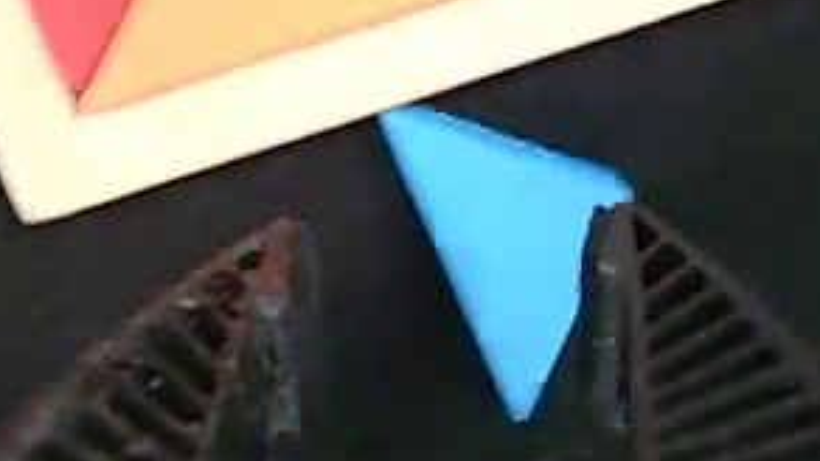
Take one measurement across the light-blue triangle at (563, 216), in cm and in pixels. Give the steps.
True span ≈ 2.6 cm
Edges: (445, 270), (629, 187)
Span in pixels = √((629 − 445)² + (270 − 187)²) = 202 px
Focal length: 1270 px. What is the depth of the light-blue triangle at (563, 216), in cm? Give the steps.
Distance from the camera = focal length × true span / span in pixels = 1270 × 2.6 / 202 = 16.3 cm
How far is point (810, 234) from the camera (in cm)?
17.9
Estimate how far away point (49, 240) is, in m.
0.156
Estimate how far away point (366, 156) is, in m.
0.161
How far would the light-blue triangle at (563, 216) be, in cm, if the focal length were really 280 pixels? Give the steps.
Distance from the camera = focal length × true span / span in pixels = 280 × 2.6 / 202 = 3.6 cm
